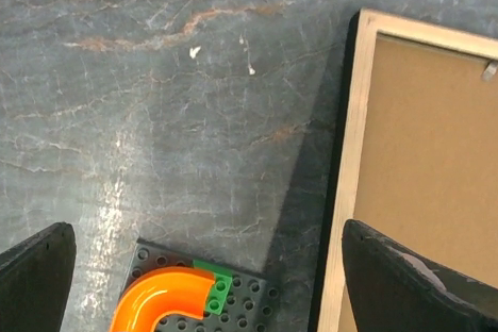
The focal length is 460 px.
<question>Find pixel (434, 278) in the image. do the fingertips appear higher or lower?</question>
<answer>In the image, the fingertips appear higher than pixel (434, 278).</answer>
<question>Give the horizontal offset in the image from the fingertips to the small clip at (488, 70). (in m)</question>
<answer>To line the gripper up with the small clip at (488, 70), it needs to move 0.229m right.</answer>
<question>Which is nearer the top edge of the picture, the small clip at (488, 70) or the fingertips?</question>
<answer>The small clip at (488, 70) is nearer the top of the picture than the fingertips.</answer>
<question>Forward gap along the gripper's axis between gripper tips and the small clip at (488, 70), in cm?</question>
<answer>Measured along the approach axis, the fingertips are short of the small clip at (488, 70) by 22.0cm.</answer>
